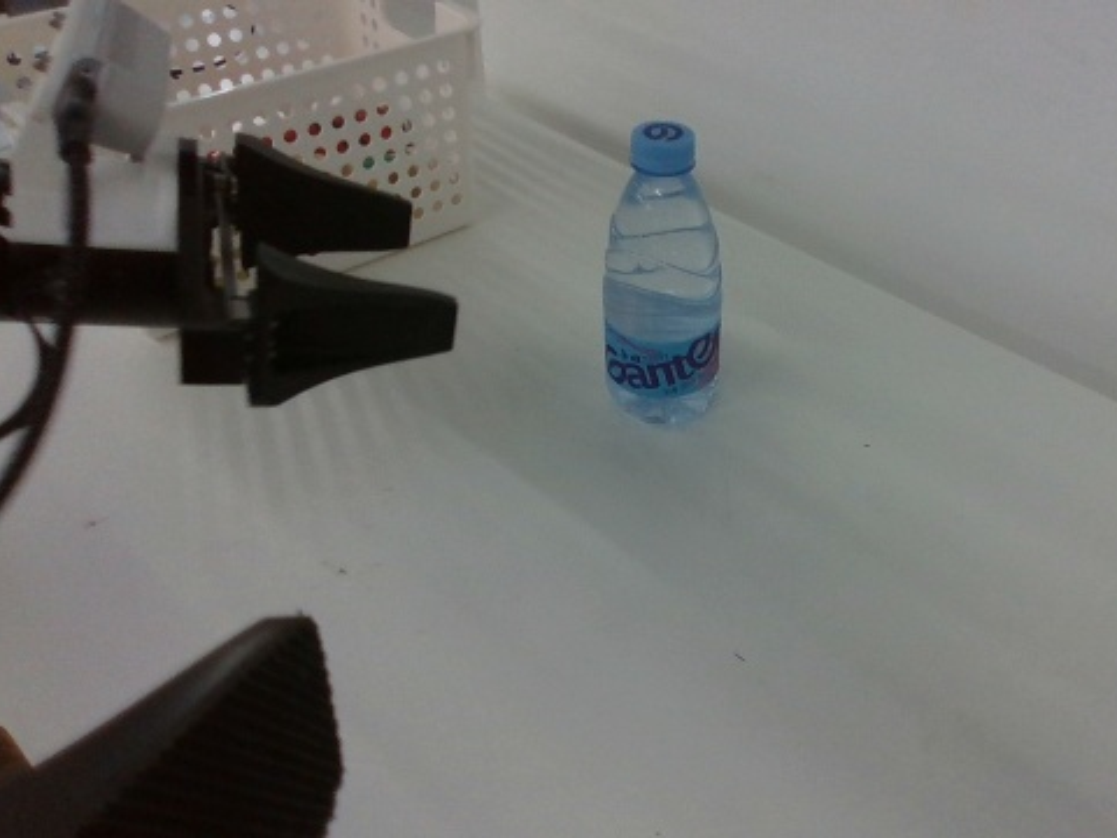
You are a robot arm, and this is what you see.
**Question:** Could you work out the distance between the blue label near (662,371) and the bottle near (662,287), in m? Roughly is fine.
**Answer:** 0.05

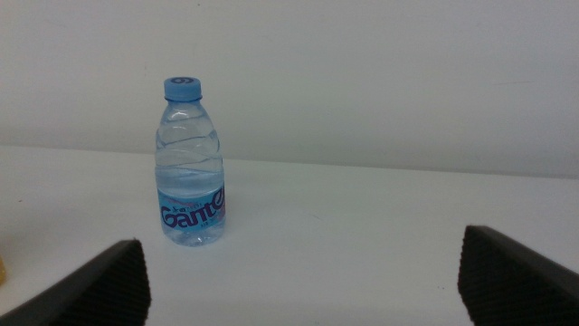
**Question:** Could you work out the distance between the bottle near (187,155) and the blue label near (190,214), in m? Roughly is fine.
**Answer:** 0.06

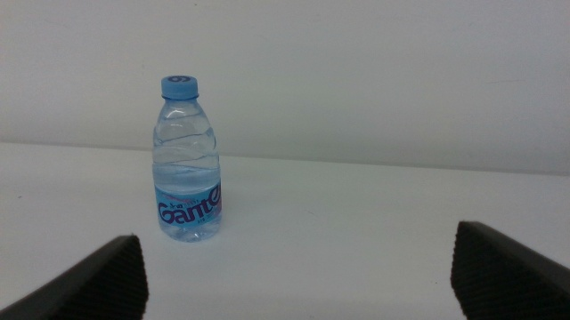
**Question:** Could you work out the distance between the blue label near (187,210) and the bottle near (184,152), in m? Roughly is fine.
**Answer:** 0.06

